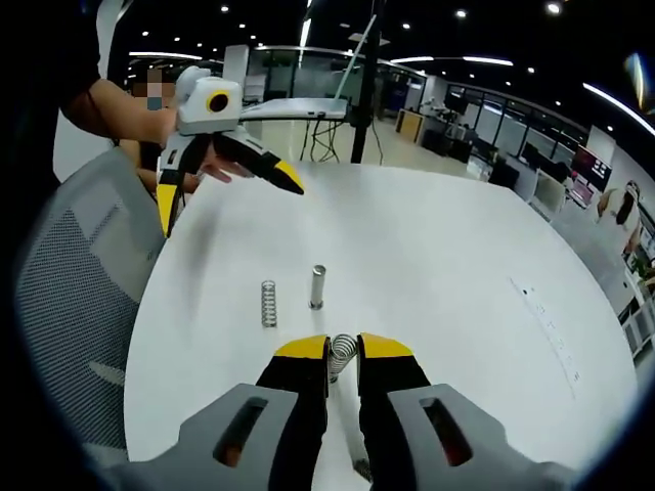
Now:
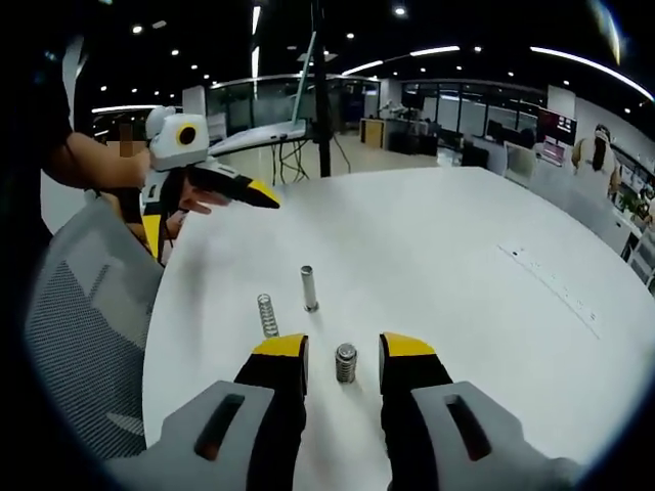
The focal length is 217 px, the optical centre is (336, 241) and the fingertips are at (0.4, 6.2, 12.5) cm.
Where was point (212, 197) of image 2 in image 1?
[235, 168]
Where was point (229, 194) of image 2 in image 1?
[254, 170]
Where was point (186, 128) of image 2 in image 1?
[219, 95]
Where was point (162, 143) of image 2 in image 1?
[190, 107]
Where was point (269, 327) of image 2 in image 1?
[269, 316]
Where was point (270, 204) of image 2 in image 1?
[295, 189]
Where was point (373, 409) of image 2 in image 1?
[351, 410]
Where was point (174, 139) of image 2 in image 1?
[204, 104]
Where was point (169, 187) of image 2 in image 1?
[191, 154]
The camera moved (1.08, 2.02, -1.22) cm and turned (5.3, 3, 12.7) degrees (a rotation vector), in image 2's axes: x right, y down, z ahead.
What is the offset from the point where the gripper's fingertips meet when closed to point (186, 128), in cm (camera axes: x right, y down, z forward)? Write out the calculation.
Same point in image 1: (219, 95)
Lens distortion: too large to triangulate
Estimated depth ≈ 18.2 cm
Right of the camera ≈ -17.4 cm
Down from the camera ≈ -13.2 cm
From the fingertips = (right, down, depth) − fingertips = (-17.4, -13.2, 18.2) − (0.4, 6.2, 12.5) = (-17.8, -19.4, 5.7) cm
Between the fingers? no
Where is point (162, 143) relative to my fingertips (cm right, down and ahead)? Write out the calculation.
Same point in image 1: (190, 107)
Lens distortion: too large to triangulate
Estimated depth ≈ 16.5 cm
Right of the camera ≈ -19.5 cm
Down from the camera ≈ -11.0 cm
From the fingertips = (right, down, depth) − fingertips = (-19.5, -11.0, 16.5) − (0.4, 6.2, 12.5) = (-19.9, -17.2, 4.0) cm
Between the fingers? no
